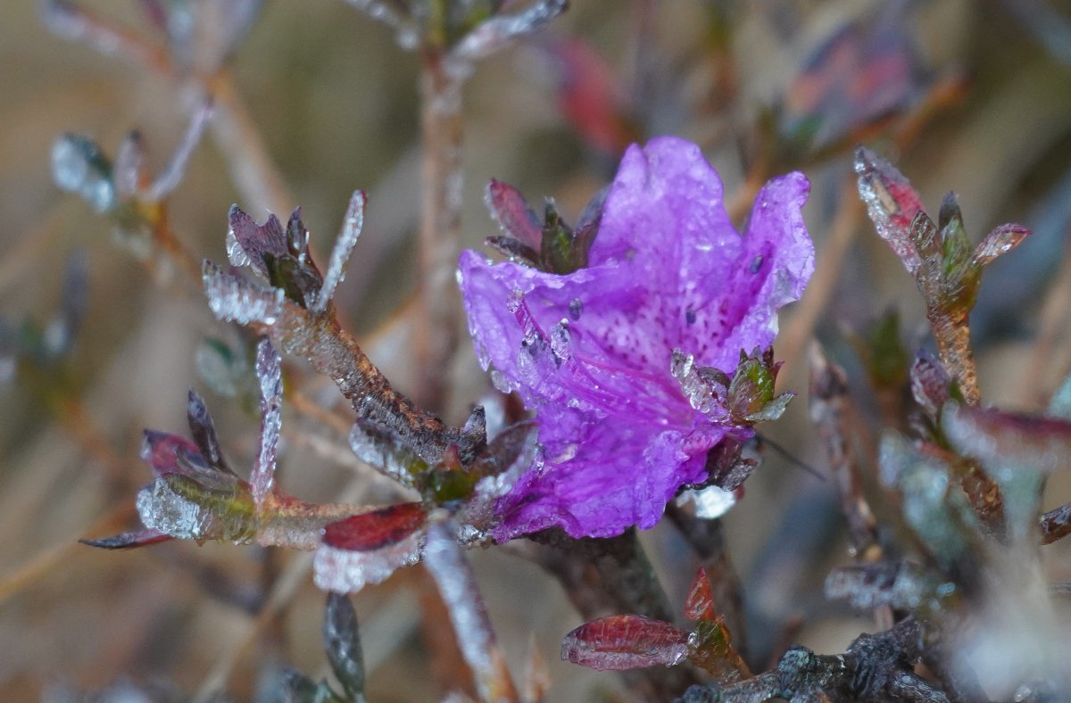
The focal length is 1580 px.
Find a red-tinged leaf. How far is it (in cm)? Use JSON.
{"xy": [889, 203], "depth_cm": 14.6}
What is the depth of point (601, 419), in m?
0.15
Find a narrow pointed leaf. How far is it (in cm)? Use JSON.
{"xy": [267, 419], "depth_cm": 14.2}
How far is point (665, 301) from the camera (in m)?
0.16
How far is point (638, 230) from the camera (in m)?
0.16
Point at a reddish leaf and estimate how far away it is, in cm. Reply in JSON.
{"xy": [626, 643], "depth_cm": 14.4}
